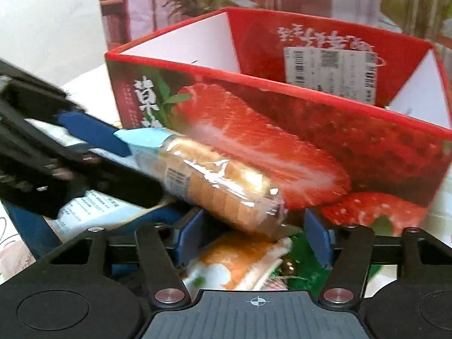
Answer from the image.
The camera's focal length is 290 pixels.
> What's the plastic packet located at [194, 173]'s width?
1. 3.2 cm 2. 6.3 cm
1.
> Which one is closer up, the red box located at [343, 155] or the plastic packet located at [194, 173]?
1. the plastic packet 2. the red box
1.
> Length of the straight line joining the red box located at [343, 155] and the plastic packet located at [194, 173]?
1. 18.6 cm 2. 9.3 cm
2.
